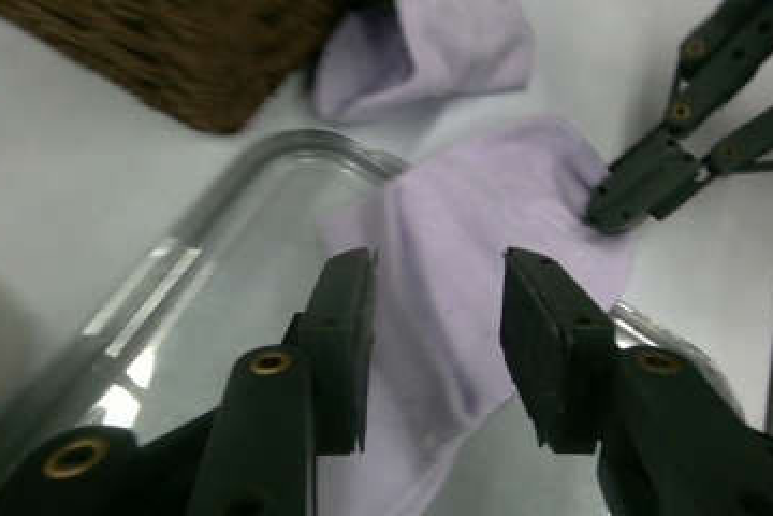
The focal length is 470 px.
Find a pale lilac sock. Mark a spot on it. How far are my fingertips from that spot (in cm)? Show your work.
Where the fingertips would meet: at (433, 288), depth ≈ 11.4 cm
Pale lilac sock: at (492, 198), depth ≈ 17.4 cm
Forward = object depth - fingertip depth = 17.4 - 11.4 = 6.0 cm
Right of the fingertips ≈ 2.7 cm
Down from the fingertips ≈ -3.0 cm
Total distance = sqrt(forward^2 + right^2 + down^2) = sqrt(6.0^2 + 2.7^2 + (-3.0)^2) = 7.2 cm
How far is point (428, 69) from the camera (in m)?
0.160
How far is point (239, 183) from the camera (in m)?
0.155
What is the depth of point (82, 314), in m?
0.129
